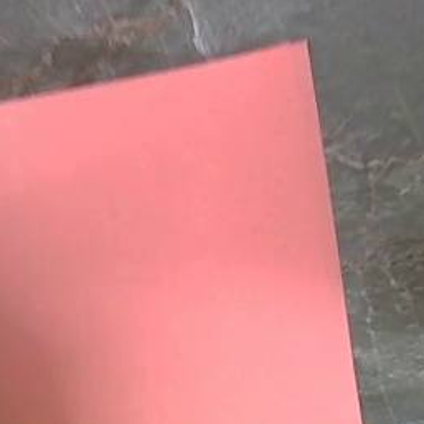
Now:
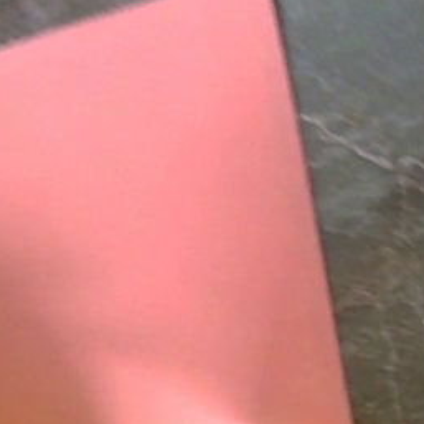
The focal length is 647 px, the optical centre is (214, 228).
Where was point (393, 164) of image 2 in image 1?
[364, 166]
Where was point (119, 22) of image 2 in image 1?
[170, 74]
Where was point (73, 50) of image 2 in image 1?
[135, 95]
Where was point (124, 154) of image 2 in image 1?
[171, 170]
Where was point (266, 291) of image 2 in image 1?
[276, 267]
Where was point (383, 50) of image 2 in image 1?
[354, 87]
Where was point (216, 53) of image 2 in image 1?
[239, 94]
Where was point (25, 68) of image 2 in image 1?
[98, 110]
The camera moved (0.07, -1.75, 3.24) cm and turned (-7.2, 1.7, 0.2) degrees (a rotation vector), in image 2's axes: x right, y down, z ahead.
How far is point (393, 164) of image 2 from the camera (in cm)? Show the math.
In image 1: (364, 166)
Lens distortion: small
With the camera's turn undone = (364, 166) rotated by (7.2, -1.7, -0.2) degrees = (346, 83)
Shift in y = 83 - 164 = -81 px
Pixels from centre = 83 - 228 = -145 px
Depth = (focal length · move down - pixels from centre · move ahead) / shift = (647 · (-1.75) - (-145) · 3.24) / (-81) = (-1132.25 - (-469.8)) / (-81) = -662.45 / (-81) = 8.2 cm
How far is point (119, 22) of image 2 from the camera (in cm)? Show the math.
In image 1: (170, 74)
Lens distortion: small
With the camera's turn undone = (170, 74) rotated by (7.2, -1.7, -0.2) degrees = (148, -15)
Shift in y = -15 - 22 = -37 px
Pixels from centre = -15 - 228 = -243 px
Depth = (focal length · move down - pixels from centre · move ahead) / shift = (647 · (-1.75) - (-243) · 3.24) / (-37) = (-1132.25 - (-787.32)) / (-37) = -344.93 / (-37) = 9.3 cm
